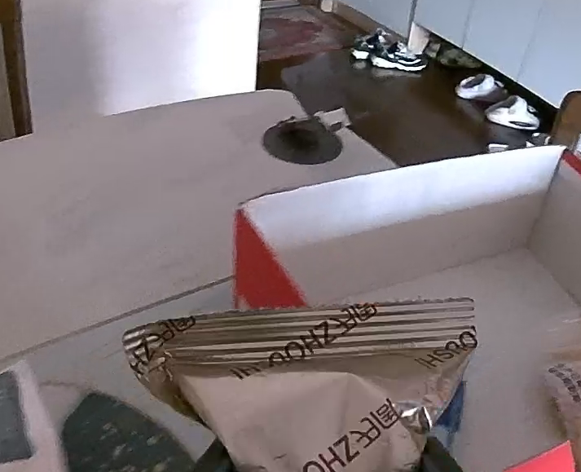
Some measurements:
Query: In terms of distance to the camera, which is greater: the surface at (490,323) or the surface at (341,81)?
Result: surface at (341,81)
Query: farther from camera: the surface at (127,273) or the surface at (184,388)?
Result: surface at (127,273)
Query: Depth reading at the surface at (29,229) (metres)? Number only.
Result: 0.500
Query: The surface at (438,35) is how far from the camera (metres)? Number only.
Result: 2.539
